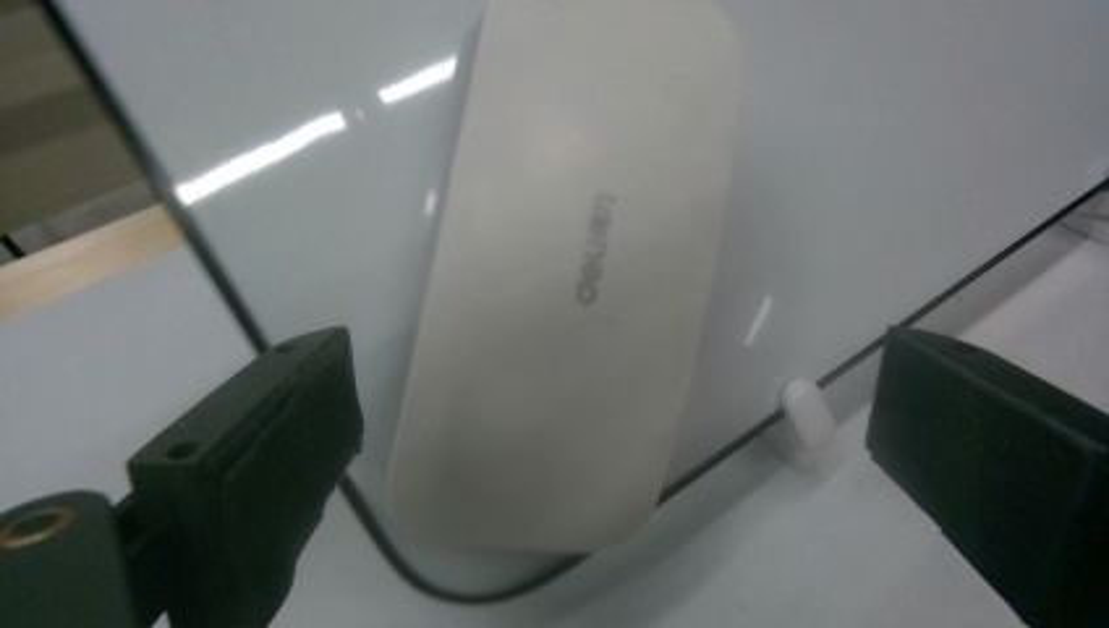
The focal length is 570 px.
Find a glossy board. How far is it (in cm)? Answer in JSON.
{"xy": [916, 129], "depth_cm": 17.4}
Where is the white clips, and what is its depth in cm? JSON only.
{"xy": [806, 417], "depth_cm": 16.0}
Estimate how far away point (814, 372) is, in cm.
16.6
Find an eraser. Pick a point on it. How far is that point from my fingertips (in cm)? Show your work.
Where the fingertips would meet: pixel (606, 346), depth ≈ 11.2 cm
Eraser: pixel (576, 262), depth ≈ 11.2 cm
Ahead = object depth - fingertip depth = 11.2 - 11.2 = 0.0 cm
Right of the fingertips ≈ -0.6 cm
Down from the fingertips ≈ -1.7 cm
Total distance = √(ahead² + right² + down²) = √(0.0² + (-0.6)² + (-1.7)²) = 1.8 cm
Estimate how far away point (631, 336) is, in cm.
11.5
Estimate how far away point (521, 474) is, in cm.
11.6
